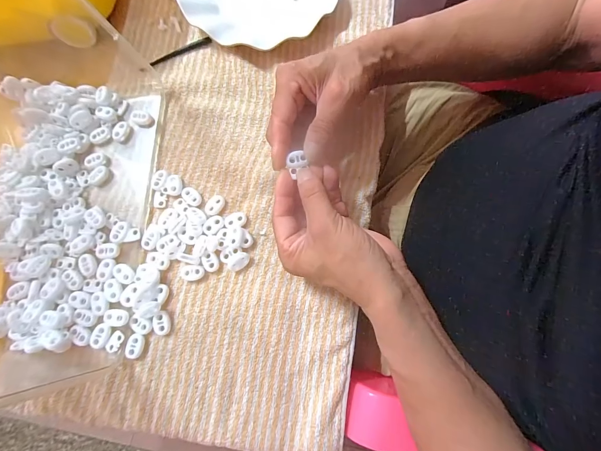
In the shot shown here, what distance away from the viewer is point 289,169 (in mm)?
277

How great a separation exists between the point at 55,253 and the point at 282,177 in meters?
0.238

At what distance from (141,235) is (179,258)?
0.153ft

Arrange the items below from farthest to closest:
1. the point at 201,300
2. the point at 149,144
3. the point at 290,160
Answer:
the point at 149,144
the point at 201,300
the point at 290,160

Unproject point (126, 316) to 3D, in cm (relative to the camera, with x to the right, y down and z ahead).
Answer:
(-16.4, 8.6, 29.4)

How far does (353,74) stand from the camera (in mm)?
262

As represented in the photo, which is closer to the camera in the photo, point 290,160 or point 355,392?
point 290,160

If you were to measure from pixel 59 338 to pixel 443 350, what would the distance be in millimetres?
334

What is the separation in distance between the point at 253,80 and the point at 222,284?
227 mm

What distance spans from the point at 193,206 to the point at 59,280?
5.55 inches

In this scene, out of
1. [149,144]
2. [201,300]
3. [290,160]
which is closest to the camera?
[290,160]

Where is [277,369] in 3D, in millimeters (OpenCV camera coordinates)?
(-21, 136, 292)

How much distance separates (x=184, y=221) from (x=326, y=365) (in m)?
0.200

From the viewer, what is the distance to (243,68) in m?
0.348

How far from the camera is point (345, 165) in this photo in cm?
32.4

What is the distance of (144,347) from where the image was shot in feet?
0.963

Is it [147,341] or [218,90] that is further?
[218,90]

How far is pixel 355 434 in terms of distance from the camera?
11.12 inches

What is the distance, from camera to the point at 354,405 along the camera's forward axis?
303 mm

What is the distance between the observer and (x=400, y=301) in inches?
9.01

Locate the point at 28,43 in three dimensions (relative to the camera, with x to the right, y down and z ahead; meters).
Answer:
(-0.308, -0.206, 0.355)

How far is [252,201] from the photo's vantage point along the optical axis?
0.324 m
